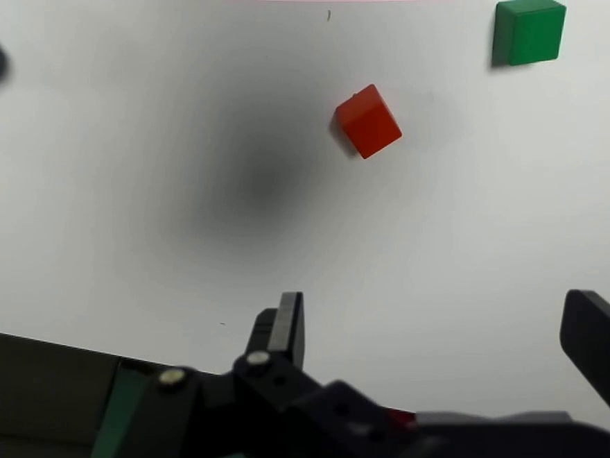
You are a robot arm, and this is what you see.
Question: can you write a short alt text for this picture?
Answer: a robot gripper's view of a red block and a green block on a white surface.

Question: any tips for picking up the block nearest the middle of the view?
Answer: turn the gripper to line up with the block's angled sides, then grip it gently across two opposite faces.

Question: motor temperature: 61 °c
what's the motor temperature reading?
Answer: the motor temperature is 61 °c.

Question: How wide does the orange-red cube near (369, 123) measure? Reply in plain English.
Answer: roughly 5.0 centimeters

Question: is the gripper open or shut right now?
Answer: it's open, with a wide gap between the fingers.

